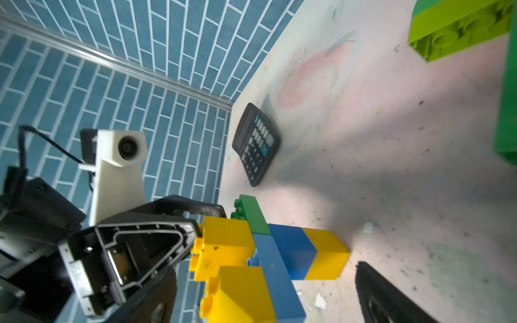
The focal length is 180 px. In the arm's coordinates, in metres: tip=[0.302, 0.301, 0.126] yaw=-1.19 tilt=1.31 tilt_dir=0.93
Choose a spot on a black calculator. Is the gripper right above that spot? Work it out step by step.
Black calculator: at (255, 145)
Spot straight below the gripper: (394, 274)
Gap right in the picture ≈ -0.193 m
Gap up in the picture ≈ 0.224 m
Picture right, in the arm's axes = (cos(yaw), sin(yaw)) = (cos(-1.19), sin(-1.19)) = (0.372, -0.928)
Picture up, in the arm's axes = (-sin(yaw), cos(yaw)) = (0.928, 0.372)
Move = gap right × picture right + gap up × picture up = -0.193 × (0.372, -0.928) + 0.224 × (0.928, 0.372) = (0.136, 0.262) m
Goal = tip + move = (0.302, 0.301) + (0.136, 0.262) = (0.438, 0.563) m
Length of the move = √(0.136² + 0.262²) = 0.295 m
Lined up (within 0.02 m)? 0.295 ≥ 0.02, so no
